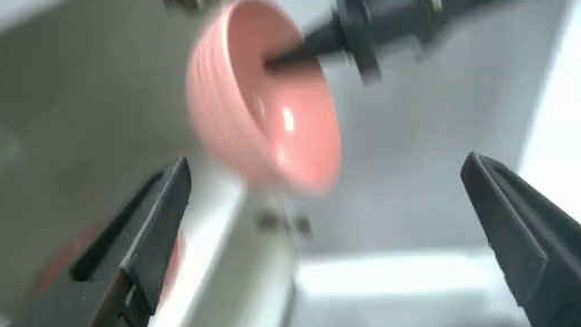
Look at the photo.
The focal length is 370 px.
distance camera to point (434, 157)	56.4 centimetres
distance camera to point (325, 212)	66.6 centimetres
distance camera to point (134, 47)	50.5 centimetres
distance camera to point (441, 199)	61.8 centimetres
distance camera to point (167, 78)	53.8 centimetres
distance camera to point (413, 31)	28.1 centimetres
